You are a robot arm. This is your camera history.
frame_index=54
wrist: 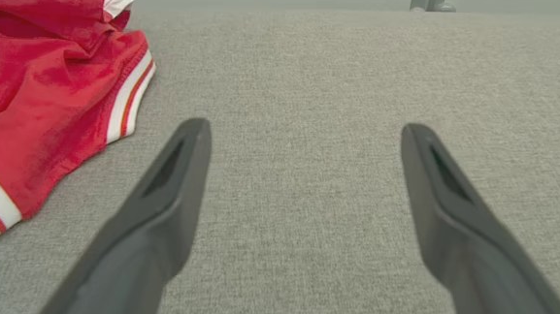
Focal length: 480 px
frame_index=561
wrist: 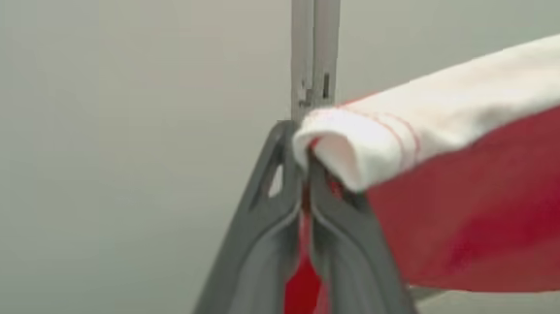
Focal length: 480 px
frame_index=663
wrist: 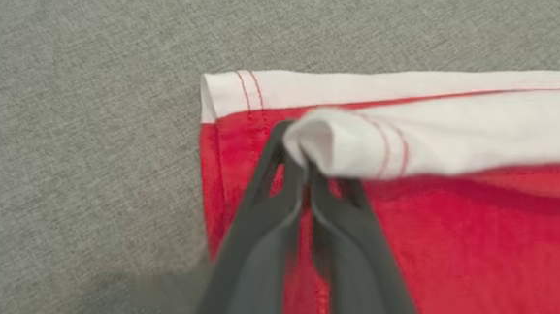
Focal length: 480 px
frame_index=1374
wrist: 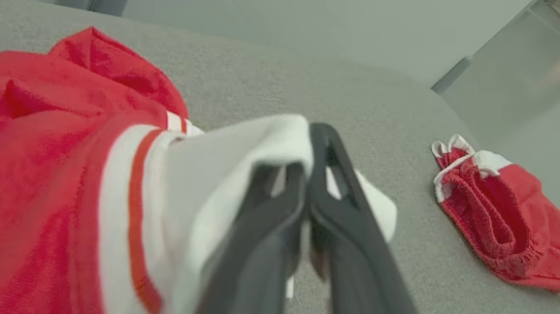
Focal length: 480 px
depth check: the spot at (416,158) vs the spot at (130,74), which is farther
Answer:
the spot at (416,158)
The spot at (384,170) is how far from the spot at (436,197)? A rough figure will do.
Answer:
approximately 6 cm
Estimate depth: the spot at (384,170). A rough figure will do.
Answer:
approximately 42 cm
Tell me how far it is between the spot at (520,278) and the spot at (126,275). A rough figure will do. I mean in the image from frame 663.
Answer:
approximately 13 cm
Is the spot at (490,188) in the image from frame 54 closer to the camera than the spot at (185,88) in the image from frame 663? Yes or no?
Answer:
no
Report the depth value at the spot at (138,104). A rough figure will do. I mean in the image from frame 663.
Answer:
approximately 17 cm
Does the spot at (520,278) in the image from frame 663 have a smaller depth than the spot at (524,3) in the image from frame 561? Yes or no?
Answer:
yes
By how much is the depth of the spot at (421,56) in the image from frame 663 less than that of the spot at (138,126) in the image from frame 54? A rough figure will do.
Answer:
8 cm
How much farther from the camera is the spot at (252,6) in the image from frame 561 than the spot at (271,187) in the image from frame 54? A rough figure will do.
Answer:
26 cm
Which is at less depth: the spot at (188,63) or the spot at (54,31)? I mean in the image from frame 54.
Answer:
the spot at (54,31)
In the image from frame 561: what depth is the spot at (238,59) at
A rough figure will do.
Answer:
approximately 53 cm
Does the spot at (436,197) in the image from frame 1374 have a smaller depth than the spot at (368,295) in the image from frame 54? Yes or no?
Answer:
no
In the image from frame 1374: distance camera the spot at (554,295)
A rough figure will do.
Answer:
approximately 47 cm
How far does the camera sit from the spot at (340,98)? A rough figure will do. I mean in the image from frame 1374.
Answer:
approximately 46 cm
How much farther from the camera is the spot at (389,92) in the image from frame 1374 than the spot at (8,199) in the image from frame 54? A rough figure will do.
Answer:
32 cm
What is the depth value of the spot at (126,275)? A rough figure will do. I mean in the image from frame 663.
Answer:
approximately 14 cm
